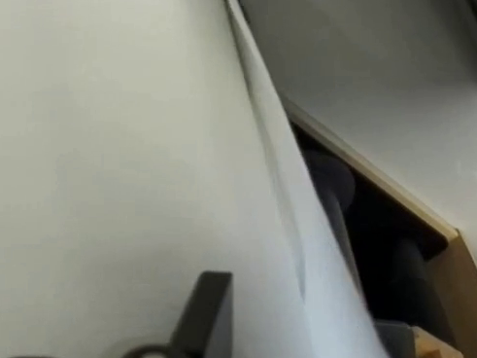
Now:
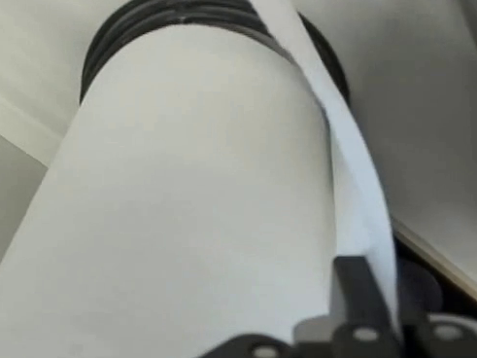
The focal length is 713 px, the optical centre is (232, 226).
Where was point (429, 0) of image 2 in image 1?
out of view
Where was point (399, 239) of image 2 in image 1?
[303, 130]
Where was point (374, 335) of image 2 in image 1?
on the gripper
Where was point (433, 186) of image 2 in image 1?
[338, 69]
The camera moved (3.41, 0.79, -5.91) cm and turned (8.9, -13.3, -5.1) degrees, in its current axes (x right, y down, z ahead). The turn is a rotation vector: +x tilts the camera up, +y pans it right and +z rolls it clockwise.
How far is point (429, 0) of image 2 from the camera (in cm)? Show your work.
In image 1: out of view, so can't triangulate
Depth ≈ 39.5 cm
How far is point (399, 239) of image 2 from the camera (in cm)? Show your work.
In image 1: (303, 130)
Lens distortion: small
With the camera's turn undone = (303, 130) rotated by (-8.9, 13.3, 5.1) degrees = (480, 254)
Shift in x = 480 − 399 = 81 px
Pixels from centre = 480 − 232 = 248 px
Depth = (focal length × move right − pixels from centre × move ahead) / shift = (713 × 3.41 − 248 × (-5.91)) / 81 = (2431.33 − (-1465.68)) / 81 = 3897.01 / 81 = 48.1 cm
